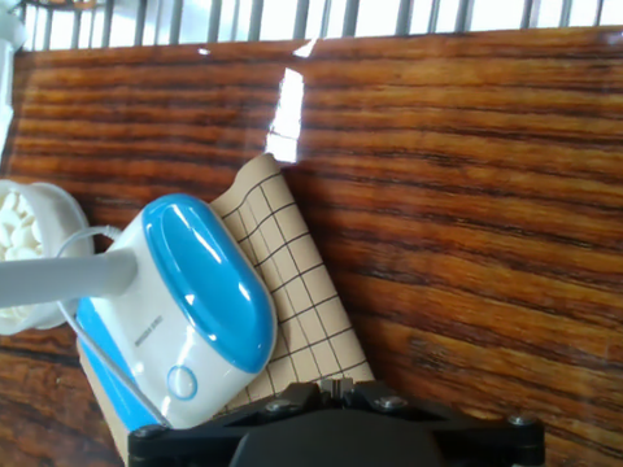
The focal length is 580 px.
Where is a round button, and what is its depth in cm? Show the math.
Location: (183, 383)
Endpoints: (181, 365), (181, 400)
Size in pixels = 400 - 365 = 35 px
Actual size ≈ 2.6 cm
Distance from the camera = focal length × actual size / size in pixels = 580 × 2.6 / 35 = 43.1 cm
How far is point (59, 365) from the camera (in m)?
0.536
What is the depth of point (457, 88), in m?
0.363
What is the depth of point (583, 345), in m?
0.329
